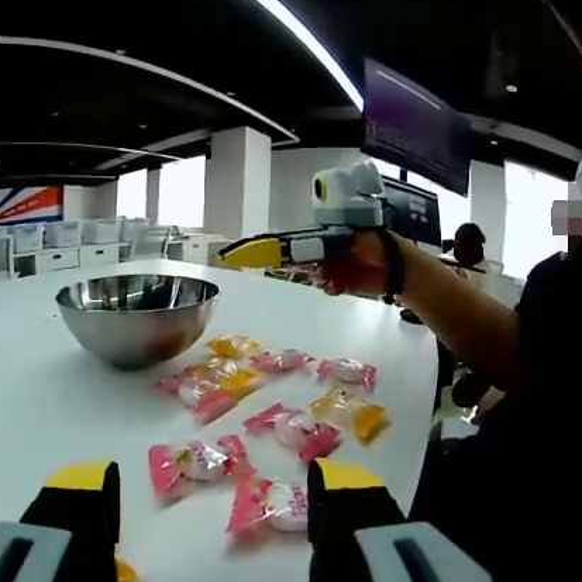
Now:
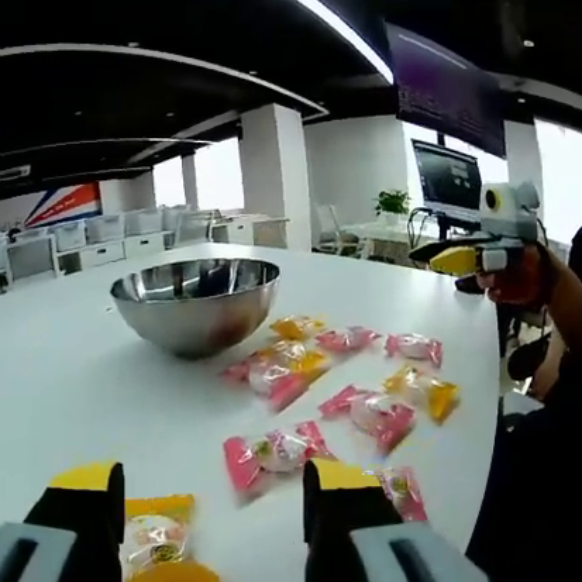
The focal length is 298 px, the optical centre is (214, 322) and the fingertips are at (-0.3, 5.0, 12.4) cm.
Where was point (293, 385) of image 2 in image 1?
[221, 400]
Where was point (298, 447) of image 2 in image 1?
[216, 457]
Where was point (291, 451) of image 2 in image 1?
[210, 461]
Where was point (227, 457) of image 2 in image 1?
[151, 463]
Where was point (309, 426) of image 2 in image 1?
[232, 439]
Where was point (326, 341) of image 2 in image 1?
[259, 361]
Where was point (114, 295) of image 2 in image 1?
[60, 302]
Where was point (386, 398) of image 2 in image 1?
[312, 417]
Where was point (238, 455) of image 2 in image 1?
[161, 462]
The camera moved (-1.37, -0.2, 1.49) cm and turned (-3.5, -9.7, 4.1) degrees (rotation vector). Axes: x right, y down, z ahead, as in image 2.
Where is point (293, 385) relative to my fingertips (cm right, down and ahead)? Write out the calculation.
Same point in image 1: (221, 400)
Lens distortion: too large to triangulate
Depth by eye: about 26.1 cm
Right of the camera: about 7.3 cm
Down from the camera: about 5.8 cm
From the fingertips = (right, down, depth) - fingertips = (7.3, 5.8, 26.1) - (-0.3, 5.0, 12.4) = (7.6, 0.8, 13.7) cm
If I closed now, would that point be between the fingertips? no
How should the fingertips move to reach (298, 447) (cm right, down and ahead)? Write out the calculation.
Same point in image 1: (216, 457)
Lens distortion: too large to triangulate
Depth by eye: about 17.9 cm
Right of the camera: about 5.5 cm
Down from the camera: about 8.3 cm
From the fingertips = (right, down, depth) - fingertips = (5.5, 8.3, 17.9) - (-0.3, 5.0, 12.4) = (5.8, 3.3, 5.5) cm
If I closed now, would that point be between the fingertips? no
